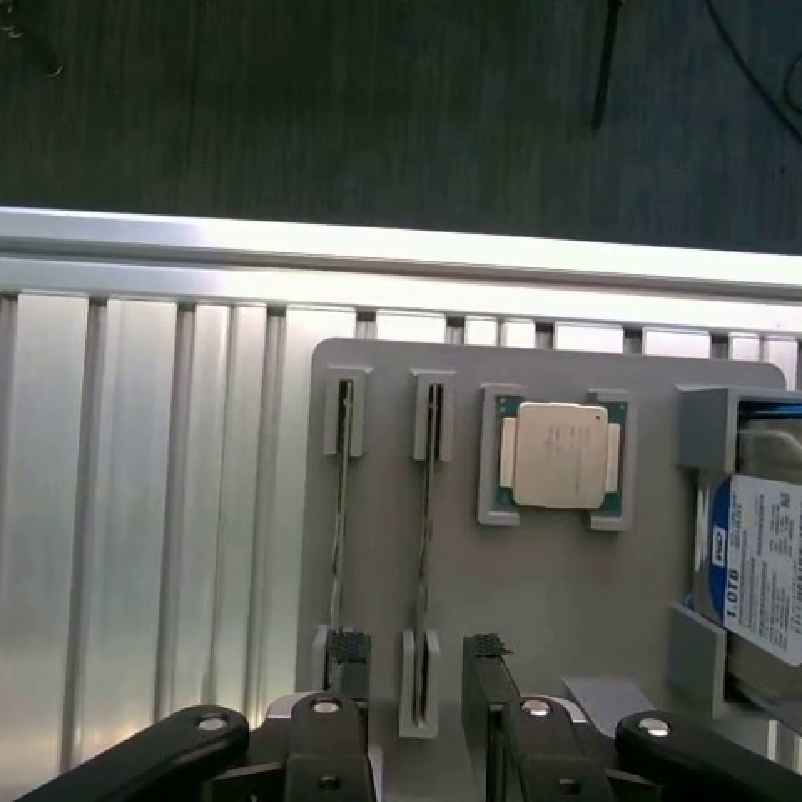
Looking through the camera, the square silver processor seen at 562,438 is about 27.1 cm away.
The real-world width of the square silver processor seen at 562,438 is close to 3.8 cm.
